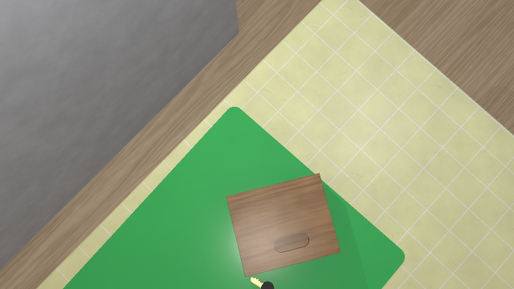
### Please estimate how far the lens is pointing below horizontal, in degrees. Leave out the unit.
82

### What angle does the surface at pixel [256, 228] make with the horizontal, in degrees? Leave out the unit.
0

